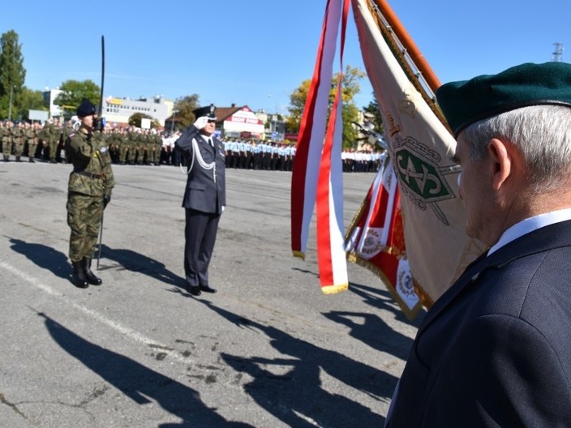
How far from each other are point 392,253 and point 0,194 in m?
11.1

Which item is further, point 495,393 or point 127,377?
point 127,377

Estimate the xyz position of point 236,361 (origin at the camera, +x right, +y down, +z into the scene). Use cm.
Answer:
(-41, 123, 469)

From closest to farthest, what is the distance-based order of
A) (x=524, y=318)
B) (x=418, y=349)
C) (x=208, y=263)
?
(x=524, y=318), (x=418, y=349), (x=208, y=263)

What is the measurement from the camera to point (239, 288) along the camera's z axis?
6.89 m

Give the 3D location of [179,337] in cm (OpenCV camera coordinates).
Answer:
(-97, 113, 514)

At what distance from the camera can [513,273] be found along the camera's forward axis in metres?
1.07

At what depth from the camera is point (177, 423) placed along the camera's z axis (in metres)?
3.65

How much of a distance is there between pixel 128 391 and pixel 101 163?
3629 mm

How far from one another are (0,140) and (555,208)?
25.3 meters

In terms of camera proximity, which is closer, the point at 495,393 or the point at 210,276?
the point at 495,393

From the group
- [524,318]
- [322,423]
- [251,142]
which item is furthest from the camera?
[251,142]

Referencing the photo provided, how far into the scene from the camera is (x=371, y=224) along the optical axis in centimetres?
450

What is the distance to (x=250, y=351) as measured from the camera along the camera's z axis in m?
4.94

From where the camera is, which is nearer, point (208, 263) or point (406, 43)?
point (406, 43)

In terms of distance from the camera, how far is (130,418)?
12.0ft

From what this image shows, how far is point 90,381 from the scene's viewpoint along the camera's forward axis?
412cm

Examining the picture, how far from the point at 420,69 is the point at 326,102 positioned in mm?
681

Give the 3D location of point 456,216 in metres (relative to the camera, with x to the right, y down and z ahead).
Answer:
(0.93, 0.02, 3.10)

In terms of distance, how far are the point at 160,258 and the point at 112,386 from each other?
4.08 m

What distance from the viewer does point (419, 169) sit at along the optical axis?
3199 mm

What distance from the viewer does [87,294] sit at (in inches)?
244

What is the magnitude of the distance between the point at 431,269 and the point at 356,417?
1292 millimetres
